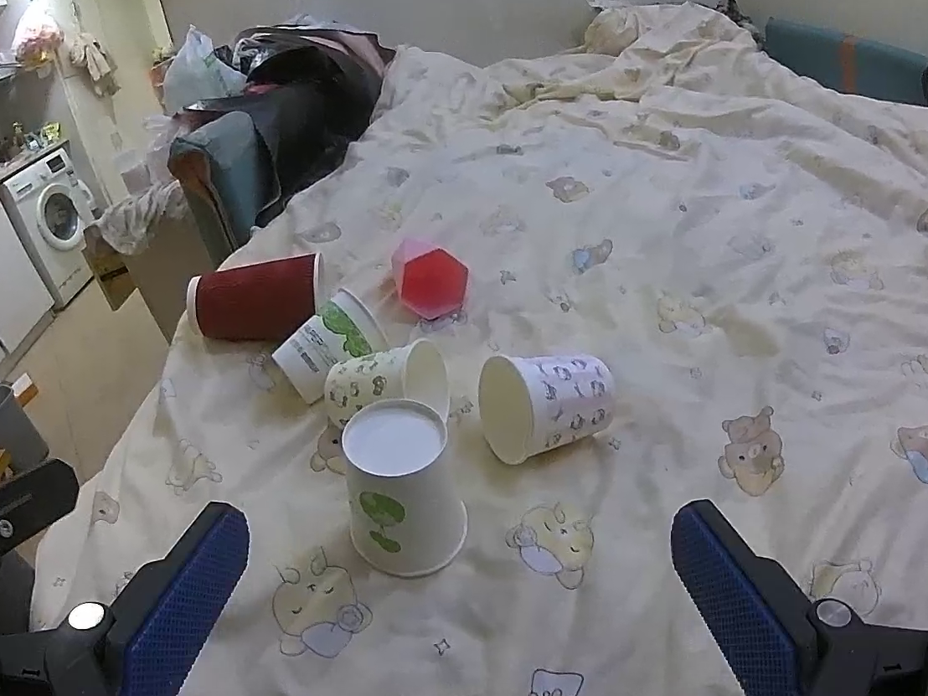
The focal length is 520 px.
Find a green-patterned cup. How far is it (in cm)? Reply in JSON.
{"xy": [388, 381], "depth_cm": 33.4}
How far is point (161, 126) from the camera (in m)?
0.946
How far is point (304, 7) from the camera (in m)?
1.423
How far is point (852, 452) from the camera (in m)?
0.260
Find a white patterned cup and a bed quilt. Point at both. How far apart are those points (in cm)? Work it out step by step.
White patterned cup: at (547, 405), depth ≈ 29.6 cm
Bed quilt: at (730, 321), depth ≈ 39.4 cm
Difference in the image plane ≈ 18.9 cm
Depth difference = 39.4 − 29.6 = 9.8 cm
Distance = √(difference in the image plane² + depth difference²) = √(18.9² + 9.8²) = 21.3 cm
